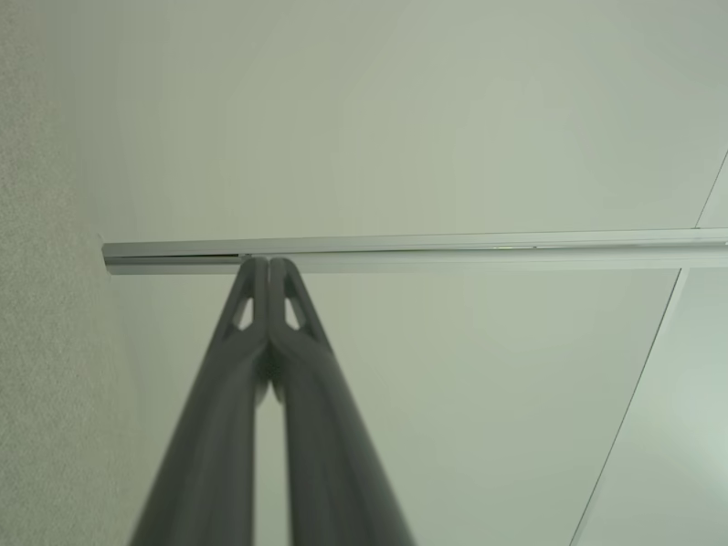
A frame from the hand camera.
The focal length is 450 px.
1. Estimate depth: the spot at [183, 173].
~25.6 inches
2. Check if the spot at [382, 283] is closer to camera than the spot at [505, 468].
yes
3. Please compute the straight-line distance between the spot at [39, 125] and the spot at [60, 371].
~6.8 inches
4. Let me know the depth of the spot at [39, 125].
~10.4 inches
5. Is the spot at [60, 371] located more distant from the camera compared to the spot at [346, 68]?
no
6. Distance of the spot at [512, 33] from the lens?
~23.6 inches
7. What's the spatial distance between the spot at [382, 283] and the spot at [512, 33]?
~15.6 inches
